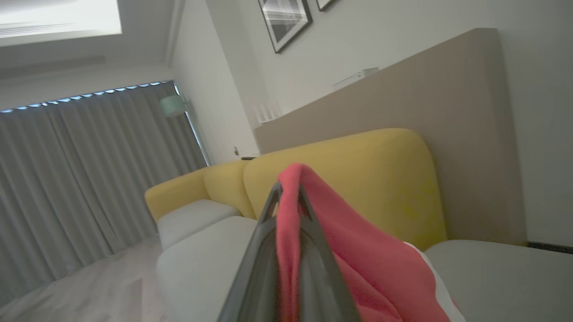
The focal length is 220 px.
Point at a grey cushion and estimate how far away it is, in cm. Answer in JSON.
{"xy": [188, 225], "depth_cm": 168.1}
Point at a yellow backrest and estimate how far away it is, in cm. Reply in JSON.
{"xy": [374, 164], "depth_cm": 67.7}
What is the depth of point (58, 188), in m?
2.540
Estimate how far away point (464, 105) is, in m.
0.677
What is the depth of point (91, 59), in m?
2.565
